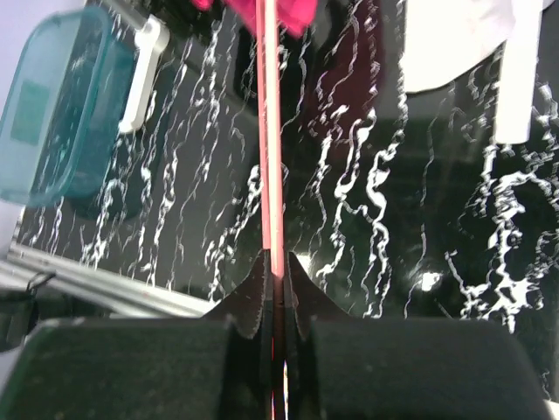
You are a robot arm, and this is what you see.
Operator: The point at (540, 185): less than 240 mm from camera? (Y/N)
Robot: N
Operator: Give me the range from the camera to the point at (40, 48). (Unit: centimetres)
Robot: 67.6 cm
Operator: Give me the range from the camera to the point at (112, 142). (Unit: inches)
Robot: 24.5 in
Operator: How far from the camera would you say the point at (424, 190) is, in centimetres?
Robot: 39.2 cm
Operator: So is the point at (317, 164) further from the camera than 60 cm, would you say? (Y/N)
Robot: N
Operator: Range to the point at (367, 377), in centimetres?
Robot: 3.0 cm
